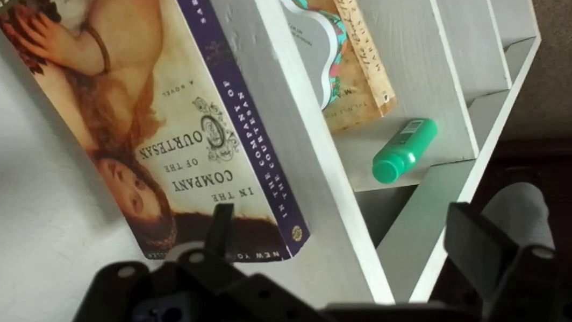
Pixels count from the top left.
Distance of the surface at (415, 38) relative to the surface at (240, 103)? 232 millimetres
Distance of the surface at (265, 309) relative to the book at (180, 132)? 135 millimetres
Distance of the surface at (221, 161) relative to the surface at (329, 116)? 200 millimetres
Distance of the surface at (217, 93) relative to the surface at (569, 40)? 824 millimetres
The book at (180, 132) — depth? 202 millimetres
Is the surface at (240, 103) or is the surface at (265, 309) the farther one from the camera? the surface at (240, 103)
Looking at this photo, what's the depth of the surface at (569, 40)? 757 millimetres
